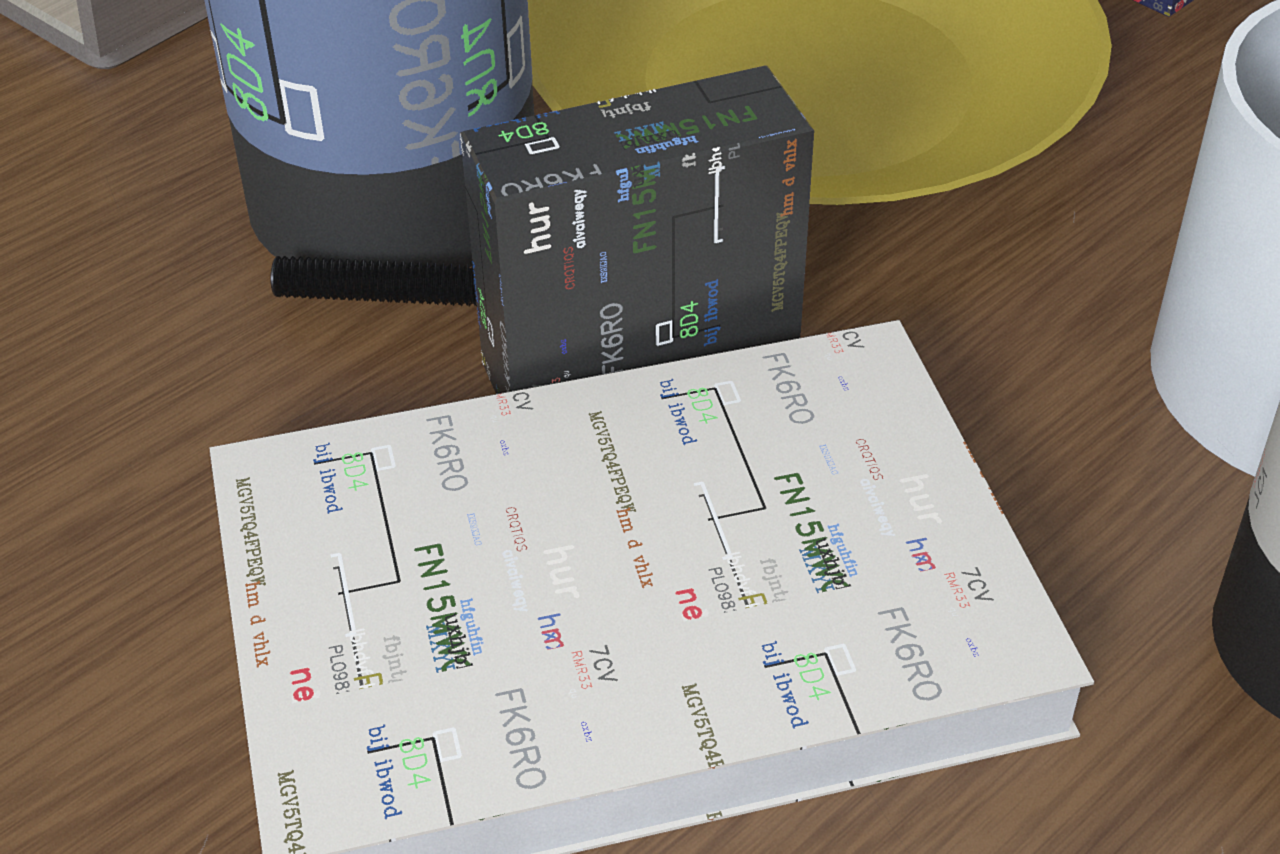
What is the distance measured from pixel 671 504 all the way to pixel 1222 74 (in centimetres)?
16.6

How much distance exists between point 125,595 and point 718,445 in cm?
14.9

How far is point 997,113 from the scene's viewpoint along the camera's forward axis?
57.2 cm

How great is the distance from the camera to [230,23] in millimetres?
484

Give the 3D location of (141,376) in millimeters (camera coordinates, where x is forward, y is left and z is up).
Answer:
(505, 136, 14)

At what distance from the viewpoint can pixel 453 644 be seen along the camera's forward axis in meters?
0.41

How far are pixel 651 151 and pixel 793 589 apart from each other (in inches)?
4.34

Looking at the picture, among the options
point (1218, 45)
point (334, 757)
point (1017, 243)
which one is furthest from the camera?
point (1218, 45)

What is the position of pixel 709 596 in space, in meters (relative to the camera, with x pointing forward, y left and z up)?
(0.421, -0.016, -0.039)

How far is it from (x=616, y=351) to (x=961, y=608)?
116 mm

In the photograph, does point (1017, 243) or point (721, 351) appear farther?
point (1017, 243)

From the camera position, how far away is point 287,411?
0.49 m

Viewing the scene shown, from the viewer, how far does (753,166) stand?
45.1 cm

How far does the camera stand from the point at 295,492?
44.5 cm

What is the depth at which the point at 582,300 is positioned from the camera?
18.18 inches

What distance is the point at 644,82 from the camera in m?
0.59

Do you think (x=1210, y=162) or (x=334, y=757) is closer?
(x=334, y=757)
